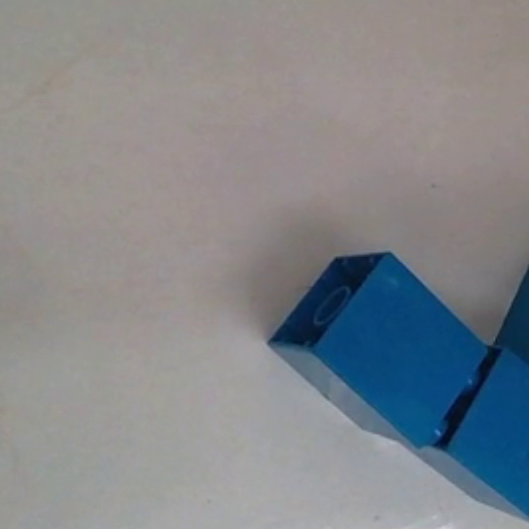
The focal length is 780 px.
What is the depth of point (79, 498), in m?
0.187
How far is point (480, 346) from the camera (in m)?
0.199
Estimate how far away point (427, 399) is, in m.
0.191
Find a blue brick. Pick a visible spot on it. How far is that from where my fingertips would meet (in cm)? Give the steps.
Where the fingertips would meet: at (327, 518), depth ≈ 9.4 cm
Blue brick: at (374, 338), depth ≈ 18.7 cm
Forward = object depth − fingertip depth = 18.7 − 9.4 = 9.3 cm
Right of the fingertips ≈ 1.3 cm
Down from the fingertips ≈ -0.9 cm
Straight-line distance = √(forward² + right² + down²) = √(9.3² + 1.3² + (-0.9)²) = 9.4 cm
